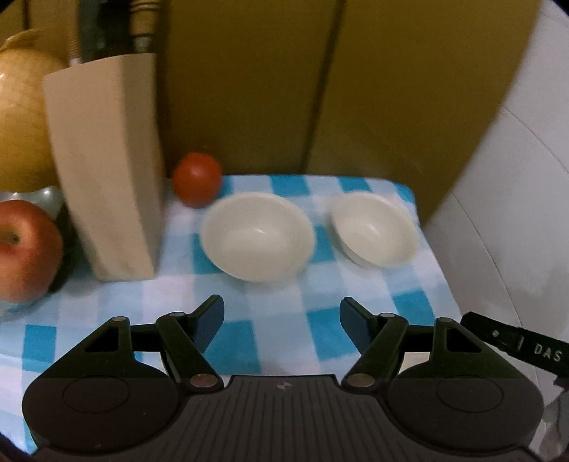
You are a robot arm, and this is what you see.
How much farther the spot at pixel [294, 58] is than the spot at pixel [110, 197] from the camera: 7 centimeters.
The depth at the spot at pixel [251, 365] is 23 centimeters.
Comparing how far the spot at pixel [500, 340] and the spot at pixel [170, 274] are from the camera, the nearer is the spot at pixel [500, 340].
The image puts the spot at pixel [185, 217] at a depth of 32 centimeters.
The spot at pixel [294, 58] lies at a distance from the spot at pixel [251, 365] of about 34 centimeters.
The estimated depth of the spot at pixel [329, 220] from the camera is 36 centimeters.
